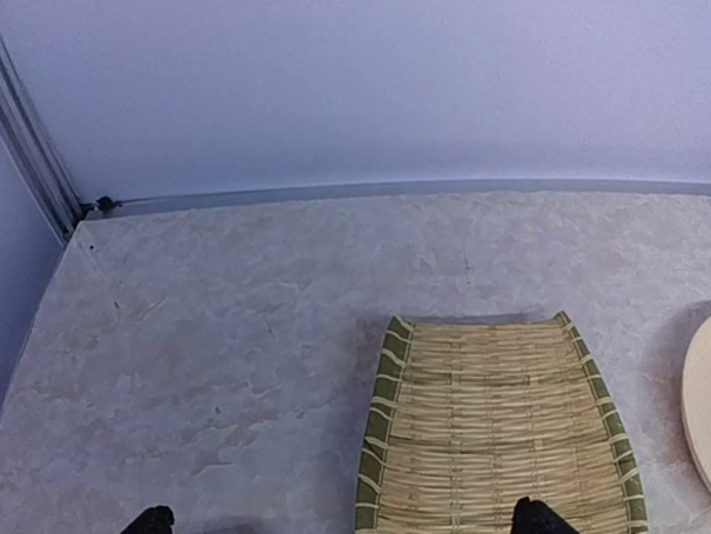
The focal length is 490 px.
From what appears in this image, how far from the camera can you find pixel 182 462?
0.961ft

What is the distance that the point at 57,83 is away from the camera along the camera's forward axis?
1.286 feet

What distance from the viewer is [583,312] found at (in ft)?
1.176

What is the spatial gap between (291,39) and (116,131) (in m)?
0.204

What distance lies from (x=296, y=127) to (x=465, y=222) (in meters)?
0.181

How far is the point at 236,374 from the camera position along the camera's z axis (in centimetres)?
33.9

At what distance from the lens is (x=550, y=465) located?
26.9cm

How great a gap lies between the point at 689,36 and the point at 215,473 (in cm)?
55.3

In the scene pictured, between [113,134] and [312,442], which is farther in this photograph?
[113,134]

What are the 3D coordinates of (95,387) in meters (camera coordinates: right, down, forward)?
(-0.202, 0.092, 0.334)

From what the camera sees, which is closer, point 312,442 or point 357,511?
point 357,511

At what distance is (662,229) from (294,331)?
36.5 centimetres

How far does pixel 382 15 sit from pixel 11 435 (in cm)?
45.7

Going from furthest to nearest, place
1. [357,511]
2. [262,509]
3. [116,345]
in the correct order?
1. [116,345]
2. [262,509]
3. [357,511]

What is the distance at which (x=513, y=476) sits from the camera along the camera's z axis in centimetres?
26.9

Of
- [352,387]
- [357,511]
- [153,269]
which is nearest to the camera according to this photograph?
[357,511]

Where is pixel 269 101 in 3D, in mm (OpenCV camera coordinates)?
(-78, -153, 428)

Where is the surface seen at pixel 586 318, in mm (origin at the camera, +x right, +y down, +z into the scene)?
(183, 38, 355)

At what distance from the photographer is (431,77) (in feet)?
1.356

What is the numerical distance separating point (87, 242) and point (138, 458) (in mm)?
252

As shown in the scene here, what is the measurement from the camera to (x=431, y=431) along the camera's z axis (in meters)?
0.286

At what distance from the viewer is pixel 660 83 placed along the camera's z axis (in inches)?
15.76

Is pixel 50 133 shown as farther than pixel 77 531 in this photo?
Yes
